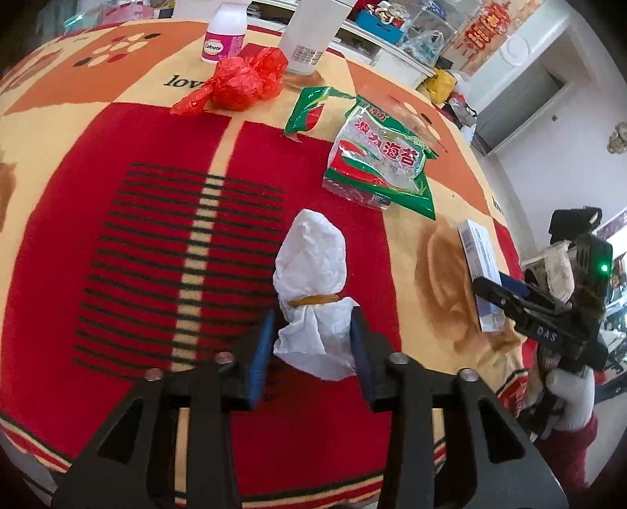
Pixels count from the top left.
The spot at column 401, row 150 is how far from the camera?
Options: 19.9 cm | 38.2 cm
19.9 cm

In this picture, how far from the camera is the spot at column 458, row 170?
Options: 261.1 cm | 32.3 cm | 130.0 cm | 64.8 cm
32.3 cm

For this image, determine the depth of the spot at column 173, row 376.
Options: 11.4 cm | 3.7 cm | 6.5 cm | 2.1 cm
6.5 cm

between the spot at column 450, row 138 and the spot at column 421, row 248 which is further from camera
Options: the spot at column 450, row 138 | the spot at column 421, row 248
the spot at column 450, row 138

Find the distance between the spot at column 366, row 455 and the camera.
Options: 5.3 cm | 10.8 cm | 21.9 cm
10.8 cm

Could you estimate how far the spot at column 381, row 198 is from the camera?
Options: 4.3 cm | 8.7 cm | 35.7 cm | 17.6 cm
17.6 cm

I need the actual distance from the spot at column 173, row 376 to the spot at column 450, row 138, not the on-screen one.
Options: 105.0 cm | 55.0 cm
55.0 cm

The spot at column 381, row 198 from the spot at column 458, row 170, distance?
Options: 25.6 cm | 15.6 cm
25.6 cm

